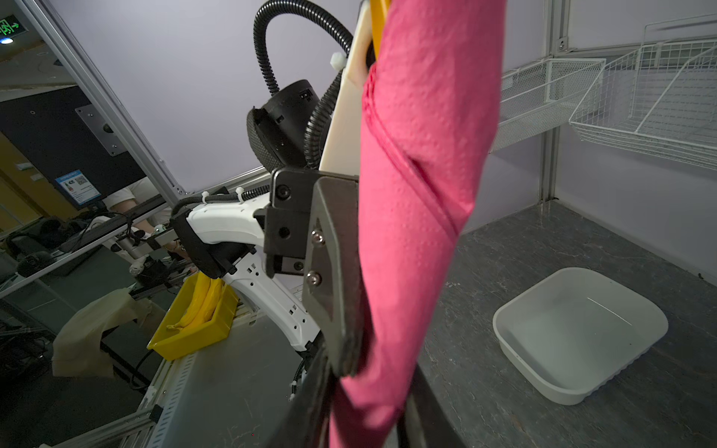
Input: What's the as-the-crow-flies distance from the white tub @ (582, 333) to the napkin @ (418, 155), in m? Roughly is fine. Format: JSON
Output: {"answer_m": 0.62}
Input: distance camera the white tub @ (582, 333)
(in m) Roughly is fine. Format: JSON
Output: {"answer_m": 0.48}
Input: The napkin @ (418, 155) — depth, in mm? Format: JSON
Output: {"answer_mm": 56}
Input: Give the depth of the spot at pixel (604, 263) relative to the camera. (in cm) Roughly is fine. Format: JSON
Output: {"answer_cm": 58}
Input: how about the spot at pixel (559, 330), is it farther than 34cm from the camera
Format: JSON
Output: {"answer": true}
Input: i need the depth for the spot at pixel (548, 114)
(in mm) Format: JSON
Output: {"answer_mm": 555}
